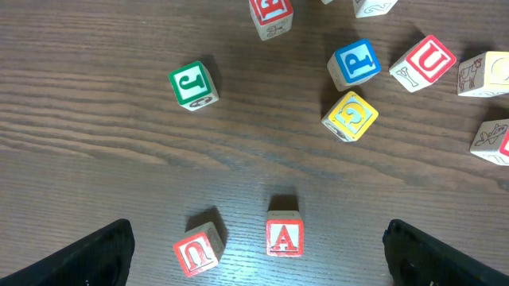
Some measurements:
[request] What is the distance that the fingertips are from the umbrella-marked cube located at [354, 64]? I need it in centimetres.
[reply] around 16.9 centimetres
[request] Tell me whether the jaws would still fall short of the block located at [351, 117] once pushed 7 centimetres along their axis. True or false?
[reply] true
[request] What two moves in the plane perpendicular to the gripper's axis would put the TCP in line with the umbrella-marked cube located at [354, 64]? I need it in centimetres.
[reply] right 7.9 centimetres, up 3.8 centimetres
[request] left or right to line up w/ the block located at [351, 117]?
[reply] right
